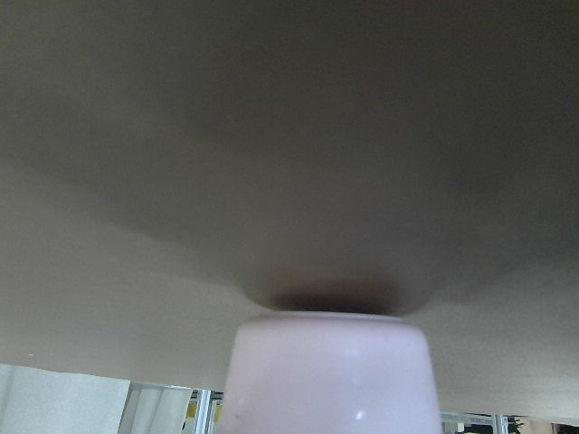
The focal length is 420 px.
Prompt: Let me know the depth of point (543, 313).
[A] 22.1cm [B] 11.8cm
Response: B

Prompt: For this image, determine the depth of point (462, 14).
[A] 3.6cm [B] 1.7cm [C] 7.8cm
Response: A

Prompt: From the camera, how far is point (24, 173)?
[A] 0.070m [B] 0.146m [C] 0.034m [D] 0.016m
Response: A

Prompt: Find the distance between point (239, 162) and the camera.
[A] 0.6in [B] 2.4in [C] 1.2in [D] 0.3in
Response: B

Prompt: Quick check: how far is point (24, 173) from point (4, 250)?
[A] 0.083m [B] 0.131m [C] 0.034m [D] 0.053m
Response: D

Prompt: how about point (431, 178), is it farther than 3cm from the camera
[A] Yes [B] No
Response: A

